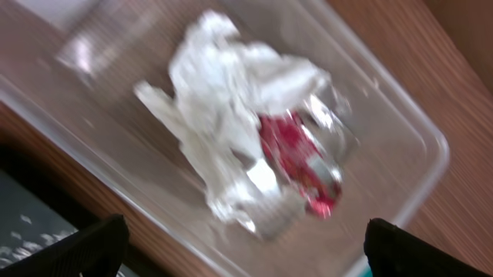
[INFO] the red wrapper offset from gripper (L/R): 1.7 inches to the right
